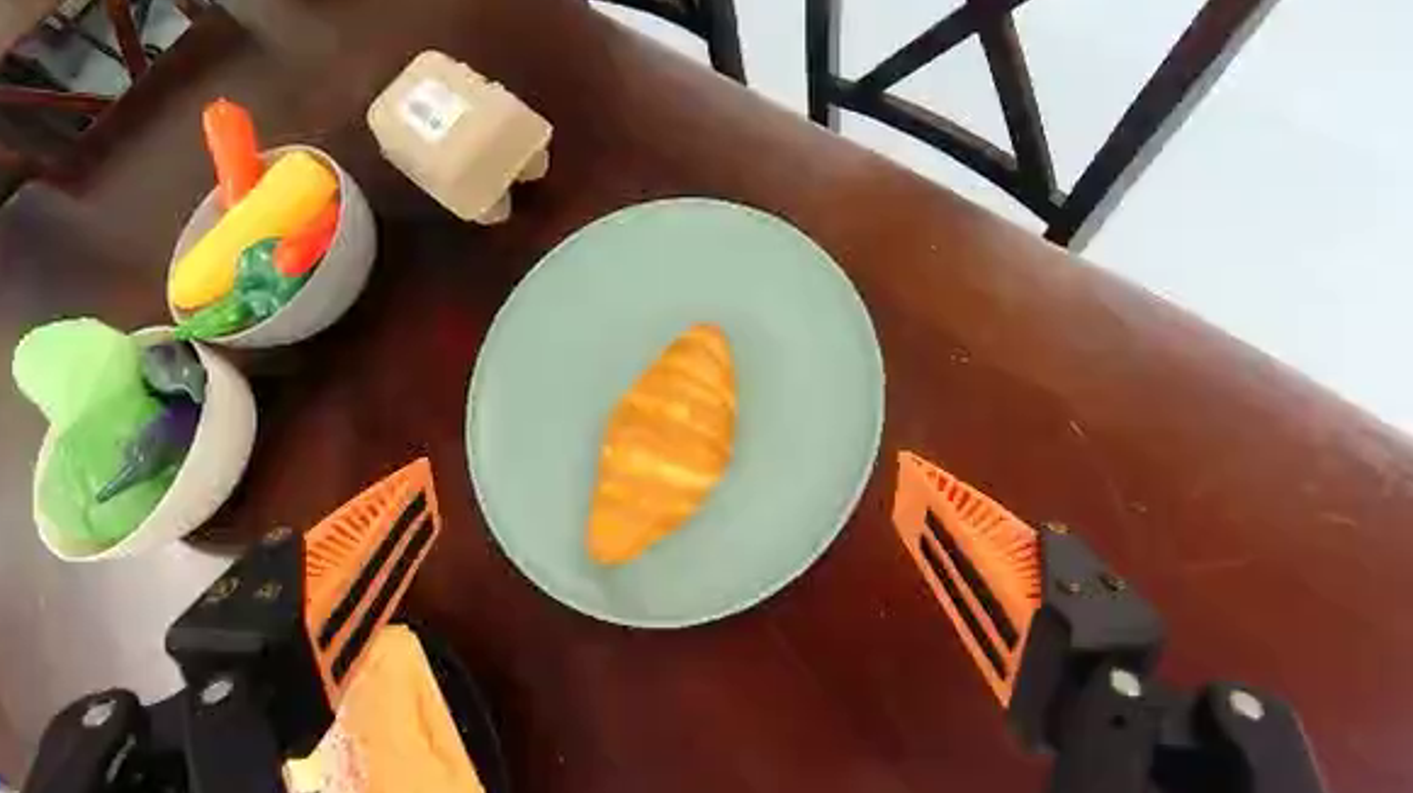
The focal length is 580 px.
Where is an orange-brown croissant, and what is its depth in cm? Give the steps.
Position in the image: (662, 446)
Edge pixels: (644, 551), (692, 327)
Apparent span = sqrt((692 - 644)^2 + (551 - 327)^2) = 229 px
Physical span ≈ 12.6 cm
Distance from the camera = focal length * physical span / apparent span = 580 * 12.6 / 229 = 31.9 cm
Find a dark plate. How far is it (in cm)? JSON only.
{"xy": [475, 696], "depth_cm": 31.3}
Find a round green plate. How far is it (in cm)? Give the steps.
Position in the image: (808, 310)
Edge pixels: (674, 198), (674, 628)
Apparent span = 628 - 198 = 430 px
Physical span ≈ 26.0 cm
Distance from the camera = focal length * physical span / apparent span = 580 * 26.0 / 430 = 35.1 cm
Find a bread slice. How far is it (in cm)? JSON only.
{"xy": [407, 769], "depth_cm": 26.7}
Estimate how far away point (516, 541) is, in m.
0.342
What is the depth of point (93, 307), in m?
0.580
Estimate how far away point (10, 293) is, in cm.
63.6
